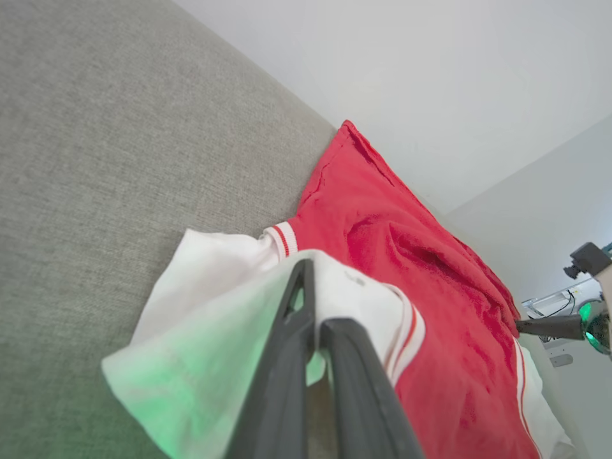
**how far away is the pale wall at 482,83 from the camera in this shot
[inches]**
It's 21.3 in away.

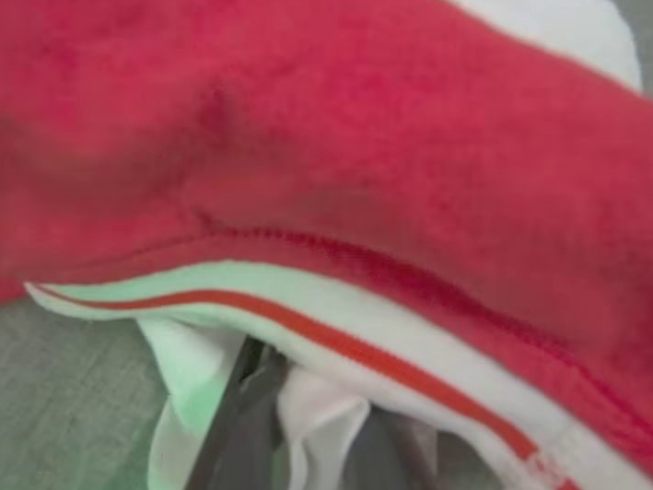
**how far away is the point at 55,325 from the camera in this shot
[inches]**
It's 5.0 in away.

